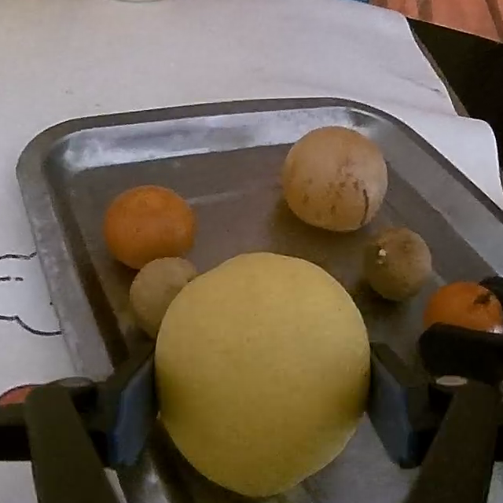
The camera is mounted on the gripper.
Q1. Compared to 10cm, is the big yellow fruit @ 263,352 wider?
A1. No.

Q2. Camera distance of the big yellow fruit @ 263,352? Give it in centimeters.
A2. ~12.6cm.

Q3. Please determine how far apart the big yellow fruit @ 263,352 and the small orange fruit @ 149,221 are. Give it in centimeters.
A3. ~8.7cm.

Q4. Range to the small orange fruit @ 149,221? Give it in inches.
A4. ~7.8in.

